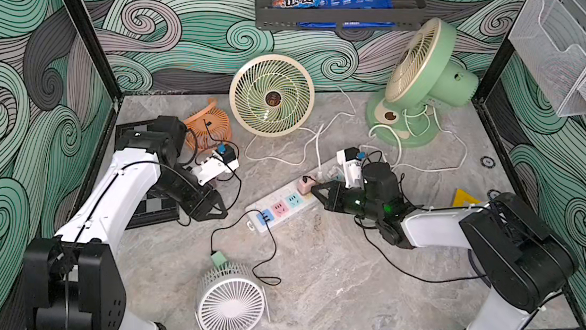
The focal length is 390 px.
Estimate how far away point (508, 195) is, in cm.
53.9
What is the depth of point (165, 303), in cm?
82.8
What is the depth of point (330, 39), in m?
1.139
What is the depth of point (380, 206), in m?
0.740
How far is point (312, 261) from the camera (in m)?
0.889
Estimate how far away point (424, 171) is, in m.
1.048
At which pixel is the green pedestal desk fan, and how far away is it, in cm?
(427, 74), 87.1 cm
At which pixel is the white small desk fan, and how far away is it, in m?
(232, 305), 0.734 m
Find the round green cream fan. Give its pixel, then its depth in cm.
(270, 95), 103.2 cm
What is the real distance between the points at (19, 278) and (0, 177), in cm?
22.8
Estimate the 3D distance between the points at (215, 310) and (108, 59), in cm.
81.2
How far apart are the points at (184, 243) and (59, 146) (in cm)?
40.5
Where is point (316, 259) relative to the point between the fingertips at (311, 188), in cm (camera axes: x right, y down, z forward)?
0.8, 15.9, -2.7
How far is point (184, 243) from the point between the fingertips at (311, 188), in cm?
32.7
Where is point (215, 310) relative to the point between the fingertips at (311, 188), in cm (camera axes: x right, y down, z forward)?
-19.8, 20.0, -19.0
